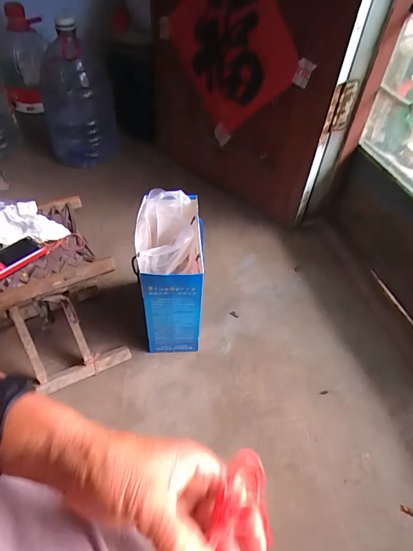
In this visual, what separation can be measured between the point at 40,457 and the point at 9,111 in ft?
5.12

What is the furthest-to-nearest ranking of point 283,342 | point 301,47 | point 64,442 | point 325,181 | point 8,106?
1. point 8,106
2. point 325,181
3. point 283,342
4. point 301,47
5. point 64,442

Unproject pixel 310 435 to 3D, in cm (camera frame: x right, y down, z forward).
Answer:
(21.4, 33.1, 75.6)

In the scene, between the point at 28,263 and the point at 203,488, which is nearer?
the point at 203,488

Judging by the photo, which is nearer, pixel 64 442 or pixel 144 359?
pixel 64 442

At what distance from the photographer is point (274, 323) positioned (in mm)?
953

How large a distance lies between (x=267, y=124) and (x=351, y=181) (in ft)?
0.99

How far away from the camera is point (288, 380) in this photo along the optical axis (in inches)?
33.38

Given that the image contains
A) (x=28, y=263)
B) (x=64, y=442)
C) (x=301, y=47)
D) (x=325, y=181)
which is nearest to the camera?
(x=64, y=442)

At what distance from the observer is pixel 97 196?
147.5 cm

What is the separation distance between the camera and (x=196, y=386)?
0.84 metres

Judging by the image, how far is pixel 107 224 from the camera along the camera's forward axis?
1.32 meters

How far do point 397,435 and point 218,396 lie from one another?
1.259 feet

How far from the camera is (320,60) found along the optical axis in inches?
31.79

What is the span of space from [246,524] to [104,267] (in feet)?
1.53

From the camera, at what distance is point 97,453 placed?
23.6cm

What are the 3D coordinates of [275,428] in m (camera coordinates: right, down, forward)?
(0.146, 0.323, 0.770)

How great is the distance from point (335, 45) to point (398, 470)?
2.883 feet

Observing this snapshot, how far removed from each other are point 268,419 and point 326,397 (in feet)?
0.47

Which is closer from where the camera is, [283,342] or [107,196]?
[283,342]

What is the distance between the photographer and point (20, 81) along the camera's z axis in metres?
1.41

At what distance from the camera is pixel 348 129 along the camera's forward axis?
971 mm

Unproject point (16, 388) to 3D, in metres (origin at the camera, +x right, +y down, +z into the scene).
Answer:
(-0.140, 0.083, 0.270)
